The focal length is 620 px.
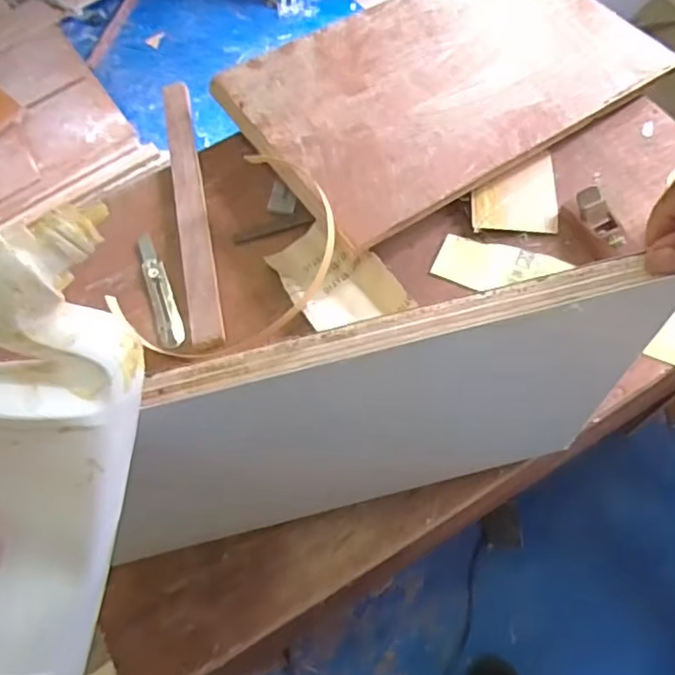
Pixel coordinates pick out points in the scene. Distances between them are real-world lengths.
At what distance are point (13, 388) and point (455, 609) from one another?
4.130ft

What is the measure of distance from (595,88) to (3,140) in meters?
1.722

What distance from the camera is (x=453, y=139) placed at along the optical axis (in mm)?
802

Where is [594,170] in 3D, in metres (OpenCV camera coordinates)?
(0.348, -0.226, 0.825)

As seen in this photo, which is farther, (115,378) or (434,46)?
(434,46)

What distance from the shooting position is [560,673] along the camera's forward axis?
124.5 centimetres

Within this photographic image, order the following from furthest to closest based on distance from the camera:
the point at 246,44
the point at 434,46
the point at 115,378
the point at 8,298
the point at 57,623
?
1. the point at 246,44
2. the point at 434,46
3. the point at 57,623
4. the point at 115,378
5. the point at 8,298

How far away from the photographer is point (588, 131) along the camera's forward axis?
86.0cm

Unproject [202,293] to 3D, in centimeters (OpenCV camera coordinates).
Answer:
(-16.8, -5.5, 77.5)

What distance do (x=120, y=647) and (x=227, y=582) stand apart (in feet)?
0.374

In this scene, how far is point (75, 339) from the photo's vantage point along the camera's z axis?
0.279 meters

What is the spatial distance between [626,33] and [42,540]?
0.983 m

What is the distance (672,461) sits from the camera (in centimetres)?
137.0

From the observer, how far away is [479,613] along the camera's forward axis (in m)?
1.323

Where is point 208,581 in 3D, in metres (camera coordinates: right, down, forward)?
(-0.133, 0.252, 0.648)

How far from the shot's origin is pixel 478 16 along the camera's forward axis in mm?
922

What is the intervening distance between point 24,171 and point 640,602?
2003mm

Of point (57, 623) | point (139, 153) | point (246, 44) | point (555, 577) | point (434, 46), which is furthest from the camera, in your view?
point (246, 44)

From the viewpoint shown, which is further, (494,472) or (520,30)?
(520,30)

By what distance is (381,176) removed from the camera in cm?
77.0

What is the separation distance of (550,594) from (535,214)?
0.887m

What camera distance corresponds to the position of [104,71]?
202.5 centimetres

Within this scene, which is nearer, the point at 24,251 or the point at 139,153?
the point at 24,251
